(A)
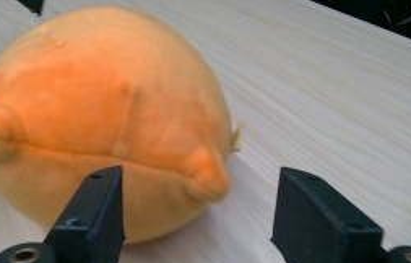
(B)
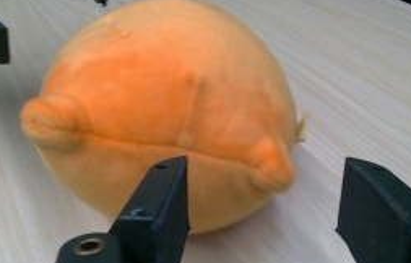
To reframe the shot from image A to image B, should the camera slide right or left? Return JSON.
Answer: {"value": "left"}
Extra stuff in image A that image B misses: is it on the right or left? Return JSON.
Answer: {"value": "right"}
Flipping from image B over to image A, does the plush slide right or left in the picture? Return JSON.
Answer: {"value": "left"}
